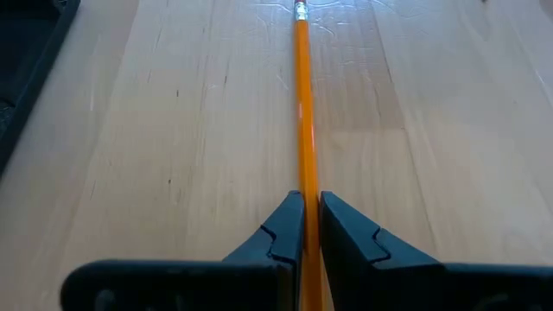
1. How far would the fingers have to move in a straight line to touch the orange pencil located at (303, 112), in centimetres?
3.7
